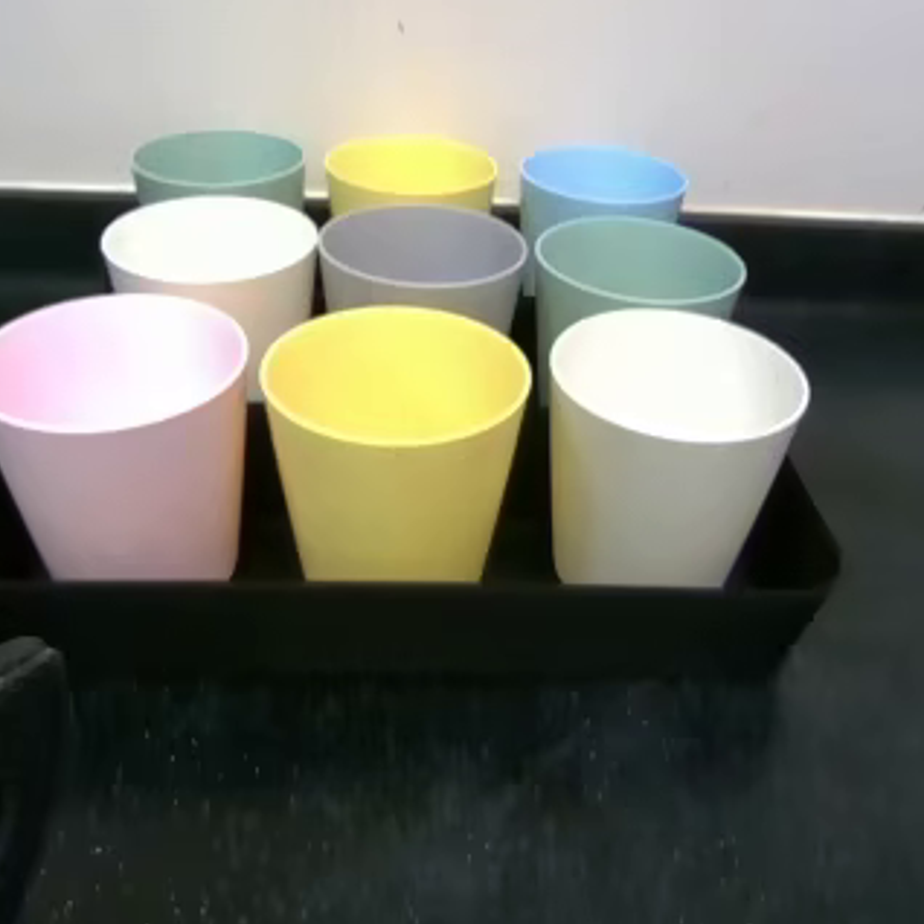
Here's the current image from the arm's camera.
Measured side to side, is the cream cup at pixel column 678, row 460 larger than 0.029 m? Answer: yes
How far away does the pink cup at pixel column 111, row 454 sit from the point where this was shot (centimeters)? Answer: It's 24.2 cm away.
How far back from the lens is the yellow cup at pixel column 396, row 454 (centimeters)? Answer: Depth: 23.9 cm.
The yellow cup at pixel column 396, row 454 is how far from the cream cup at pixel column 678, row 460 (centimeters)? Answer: About 7.5 cm apart.
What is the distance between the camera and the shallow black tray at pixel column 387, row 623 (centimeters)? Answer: Maybe 26.8 cm.
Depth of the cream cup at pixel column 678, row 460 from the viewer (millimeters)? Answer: Its depth is about 250 mm.
